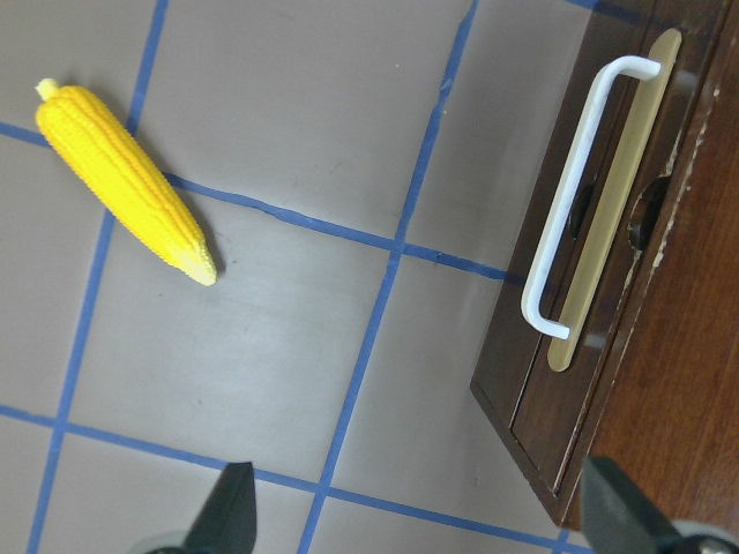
Operator: In terms of distance to the camera, which is greater: the metal handle at (640, 68) or the corn?
Robot: corn
Operator: Any idea how wide the corn is? Give it in cm. Number only.
Robot: 5
Operator: From end to end, how long is the corn? Give it in cm. Number only.
Robot: 20
